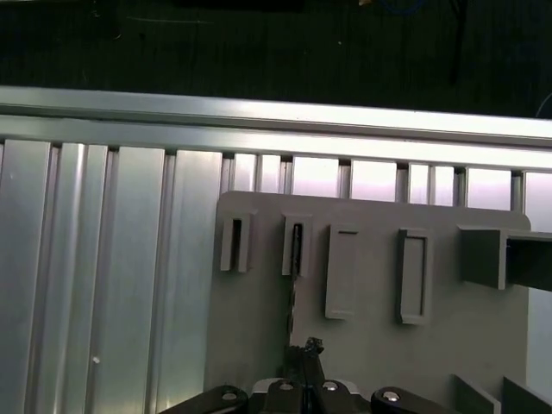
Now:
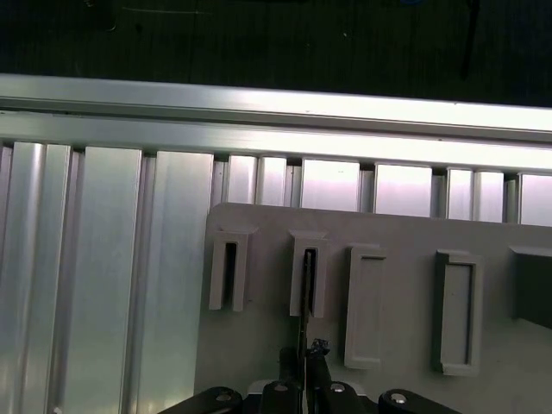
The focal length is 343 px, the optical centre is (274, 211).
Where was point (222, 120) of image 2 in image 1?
[229, 125]
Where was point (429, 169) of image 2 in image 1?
[394, 164]
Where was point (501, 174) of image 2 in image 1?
[452, 168]
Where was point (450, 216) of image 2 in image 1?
[411, 201]
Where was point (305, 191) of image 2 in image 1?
[295, 181]
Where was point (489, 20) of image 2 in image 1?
[476, 29]
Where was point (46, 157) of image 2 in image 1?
[87, 155]
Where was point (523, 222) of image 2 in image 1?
[468, 205]
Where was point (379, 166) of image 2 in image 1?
[354, 162]
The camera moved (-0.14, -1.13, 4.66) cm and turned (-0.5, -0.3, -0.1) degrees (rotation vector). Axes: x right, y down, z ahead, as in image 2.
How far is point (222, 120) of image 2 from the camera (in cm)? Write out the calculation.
Same point in image 1: (229, 125)
Lens distortion: small
With the camera's turn undone = (229, 125) rotated by (0.5, 0.3, 0.1) degrees = (231, 122)
Disparity in x = 231 - 222 = 9 px, too small to triangulate
Depth by eye ~ 18.5 cm
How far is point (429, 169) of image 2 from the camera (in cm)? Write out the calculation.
Same point in image 1: (394, 164)
Lens distortion: small
With the camera's turn undone = (394, 164) rotated by (0.5, 0.3, 0.1) degrees = (396, 161)
Disparity in x = 396 - 429 = -33 px
Pixels from centre = 396 - 274 = 122 px
Depth = (focal length * move right - pixels from centre * move ahead) / disparity = (343 * (-0.14) - 122 * 4.66) / (-33) = (-48.02 - 568.52) / (-33) = -616.54 / (-33) = 18.7 cm
